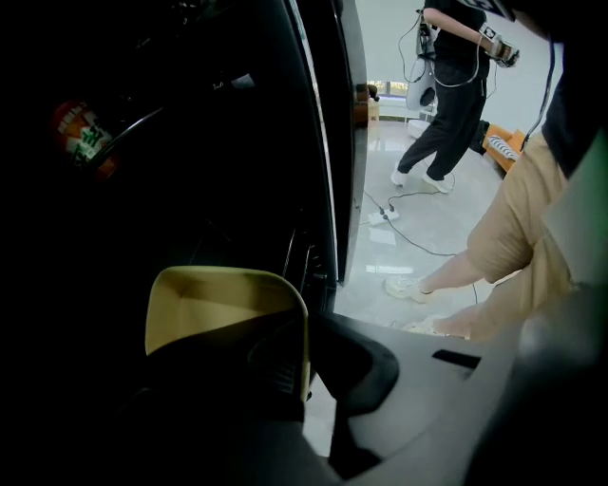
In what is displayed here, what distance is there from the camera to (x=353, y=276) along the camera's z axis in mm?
922

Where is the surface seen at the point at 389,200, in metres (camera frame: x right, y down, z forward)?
(0.798, -0.364, 1.190)

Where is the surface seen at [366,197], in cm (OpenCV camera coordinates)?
(59.4, -40.1, 127.5)

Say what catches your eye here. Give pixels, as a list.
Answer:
- pale yellow plastic container (218, 300)

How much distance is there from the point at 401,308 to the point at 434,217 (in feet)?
2.816

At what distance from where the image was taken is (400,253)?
918 mm

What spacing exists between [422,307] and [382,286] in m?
0.293

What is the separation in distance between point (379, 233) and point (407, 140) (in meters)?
2.046

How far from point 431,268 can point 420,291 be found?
24.7 cm

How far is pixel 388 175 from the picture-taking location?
4.560 ft

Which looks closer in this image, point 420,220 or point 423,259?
point 423,259

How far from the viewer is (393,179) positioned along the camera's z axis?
50.97 inches

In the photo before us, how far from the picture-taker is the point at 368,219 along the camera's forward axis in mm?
1138

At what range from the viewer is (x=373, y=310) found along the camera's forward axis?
0.774 meters

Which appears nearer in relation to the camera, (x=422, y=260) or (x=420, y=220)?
(x=422, y=260)

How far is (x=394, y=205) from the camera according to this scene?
1152 mm

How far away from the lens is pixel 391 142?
1.792m
